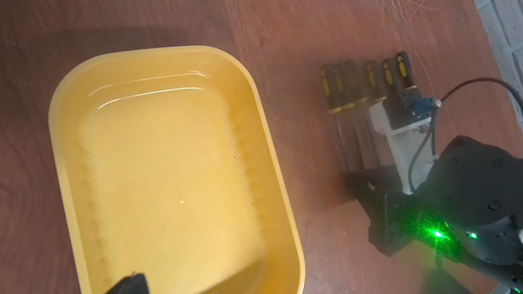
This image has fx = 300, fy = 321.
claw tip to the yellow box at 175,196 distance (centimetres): 23.0
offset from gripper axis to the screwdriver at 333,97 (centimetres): 6.6 to the right, 8.0 down
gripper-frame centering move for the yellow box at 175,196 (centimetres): 11.1 to the left, 11.2 down
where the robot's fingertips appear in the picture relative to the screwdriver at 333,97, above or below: below
